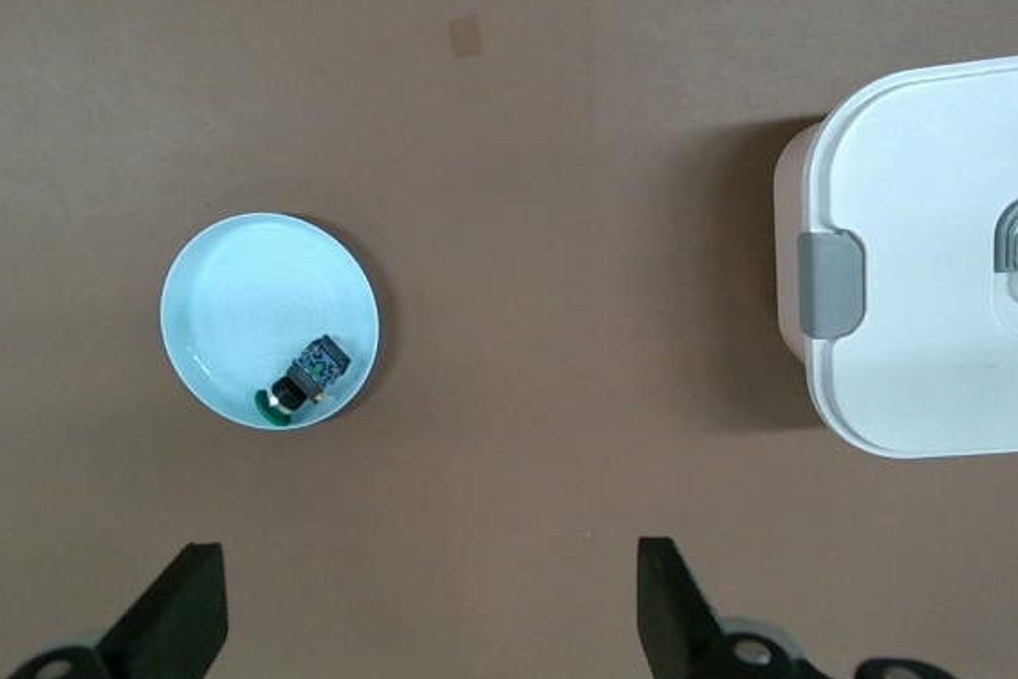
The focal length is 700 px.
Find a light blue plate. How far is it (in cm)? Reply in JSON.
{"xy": [264, 282], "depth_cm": 58.8}
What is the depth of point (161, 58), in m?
0.562
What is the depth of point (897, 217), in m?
0.404
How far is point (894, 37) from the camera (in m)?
0.528
